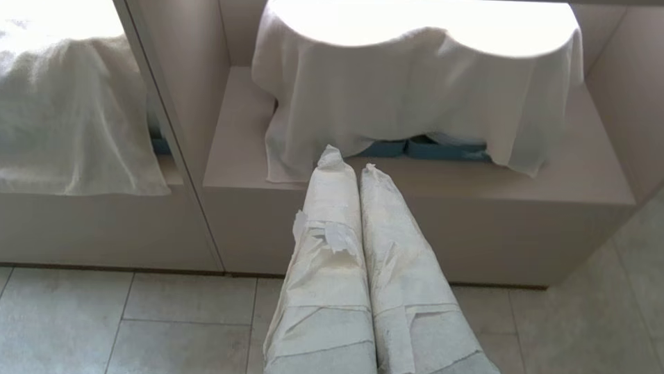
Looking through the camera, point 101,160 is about 32.1 inches away.
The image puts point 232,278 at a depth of 45.7 inches.
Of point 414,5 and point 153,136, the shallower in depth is point 414,5.
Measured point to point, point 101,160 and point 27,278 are 22.5 inches apart.
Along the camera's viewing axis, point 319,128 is 32.0 inches out.
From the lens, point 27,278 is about 44.8 inches away.
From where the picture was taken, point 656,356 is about 43.6 inches away.
